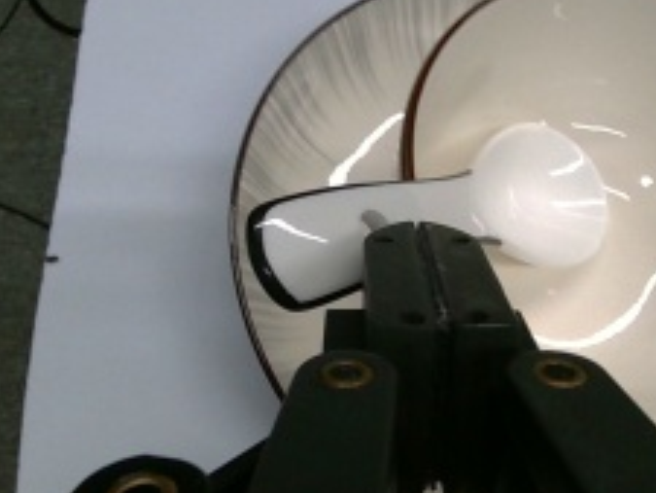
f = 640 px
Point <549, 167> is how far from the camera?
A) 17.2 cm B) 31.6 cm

A

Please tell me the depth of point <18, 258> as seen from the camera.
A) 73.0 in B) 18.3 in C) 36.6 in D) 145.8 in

C

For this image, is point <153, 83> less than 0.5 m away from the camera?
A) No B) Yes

B

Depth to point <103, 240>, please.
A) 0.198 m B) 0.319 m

A

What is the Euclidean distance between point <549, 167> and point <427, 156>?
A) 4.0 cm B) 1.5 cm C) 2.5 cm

A

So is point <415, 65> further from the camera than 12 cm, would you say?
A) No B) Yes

B

